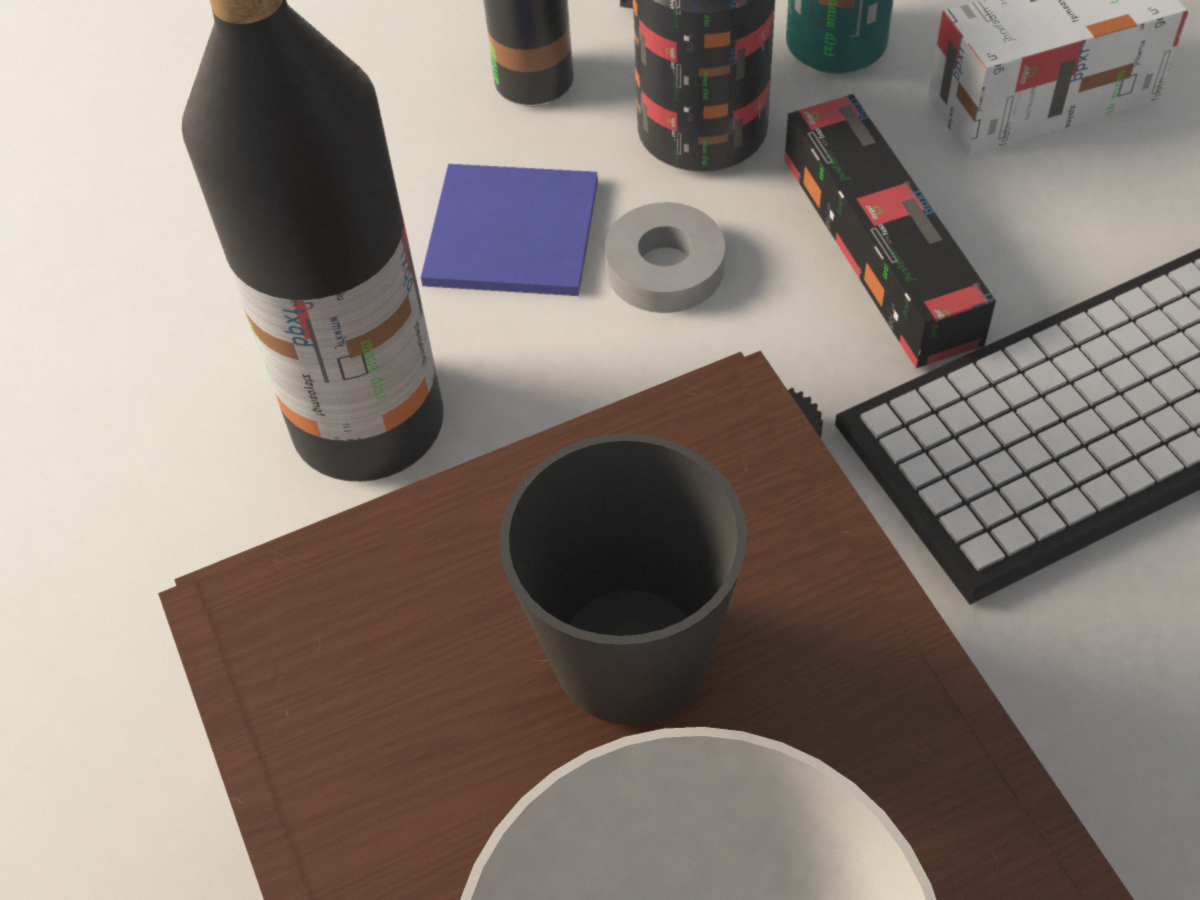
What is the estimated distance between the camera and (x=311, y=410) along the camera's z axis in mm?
814

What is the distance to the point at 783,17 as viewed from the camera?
1068 mm

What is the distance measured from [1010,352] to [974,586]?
0.501 ft

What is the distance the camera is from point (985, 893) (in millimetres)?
512

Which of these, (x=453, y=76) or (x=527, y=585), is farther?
(x=453, y=76)

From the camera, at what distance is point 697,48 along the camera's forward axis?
0.899 metres

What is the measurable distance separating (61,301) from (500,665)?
51.0 cm

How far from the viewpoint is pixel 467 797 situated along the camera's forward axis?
539 mm

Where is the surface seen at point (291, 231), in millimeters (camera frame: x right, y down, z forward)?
(-138, -98, 699)

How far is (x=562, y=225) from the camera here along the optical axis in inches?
37.63

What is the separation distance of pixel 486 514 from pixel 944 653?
7.09 inches

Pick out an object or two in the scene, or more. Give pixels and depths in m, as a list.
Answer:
- box [888, 231]: 0.897 m

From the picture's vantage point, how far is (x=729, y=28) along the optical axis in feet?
2.917

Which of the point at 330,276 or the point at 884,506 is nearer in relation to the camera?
the point at 330,276

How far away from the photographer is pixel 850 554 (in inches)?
23.12

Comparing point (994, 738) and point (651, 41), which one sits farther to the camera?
point (651, 41)

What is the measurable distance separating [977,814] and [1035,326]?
42.6 centimetres

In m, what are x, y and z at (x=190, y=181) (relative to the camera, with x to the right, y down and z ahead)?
(-0.263, -0.173, 1.004)
